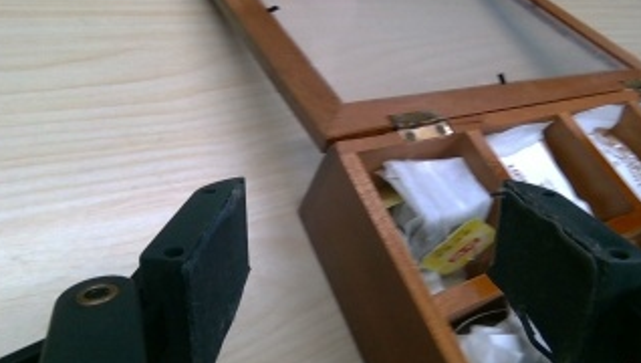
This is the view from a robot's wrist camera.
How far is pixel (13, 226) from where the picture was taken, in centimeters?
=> 15.9
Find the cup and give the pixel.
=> No cup in this image
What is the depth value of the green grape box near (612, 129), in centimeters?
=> No green grape box in this image
